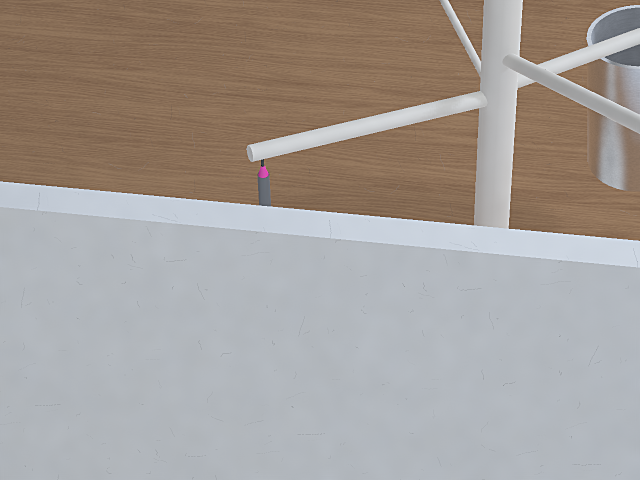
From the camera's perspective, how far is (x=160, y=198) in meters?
0.941

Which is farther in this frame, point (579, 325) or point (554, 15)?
point (554, 15)

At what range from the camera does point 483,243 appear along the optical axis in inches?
35.77

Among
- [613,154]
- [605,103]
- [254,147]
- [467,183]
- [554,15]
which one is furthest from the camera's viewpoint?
[554,15]

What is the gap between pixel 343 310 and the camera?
37.29 inches

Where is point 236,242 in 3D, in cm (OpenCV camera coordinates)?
(-4.3, 0.1, 92.7)

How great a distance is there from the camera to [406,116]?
115.4cm

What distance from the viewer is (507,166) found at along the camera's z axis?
3.971 ft

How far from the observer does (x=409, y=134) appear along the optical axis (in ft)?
4.760

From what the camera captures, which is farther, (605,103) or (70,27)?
(70,27)

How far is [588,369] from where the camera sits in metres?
0.946

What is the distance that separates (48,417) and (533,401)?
28.4 centimetres

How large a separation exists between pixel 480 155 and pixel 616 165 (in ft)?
0.360

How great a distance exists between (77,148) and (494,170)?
1.294ft

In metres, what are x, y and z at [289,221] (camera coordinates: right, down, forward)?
(-0.016, -0.010, 0.925)

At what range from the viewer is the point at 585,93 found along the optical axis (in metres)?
1.059

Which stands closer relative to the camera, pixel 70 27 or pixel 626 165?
pixel 626 165

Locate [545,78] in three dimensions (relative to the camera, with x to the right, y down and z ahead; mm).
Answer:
(138, -99, 1099)

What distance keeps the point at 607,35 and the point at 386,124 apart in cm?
19.9

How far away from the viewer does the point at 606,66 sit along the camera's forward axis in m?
1.203

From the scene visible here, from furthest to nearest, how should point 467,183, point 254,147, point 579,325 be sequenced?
1. point 467,183
2. point 254,147
3. point 579,325

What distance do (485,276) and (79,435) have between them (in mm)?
281

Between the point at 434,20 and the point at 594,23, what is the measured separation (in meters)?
0.350
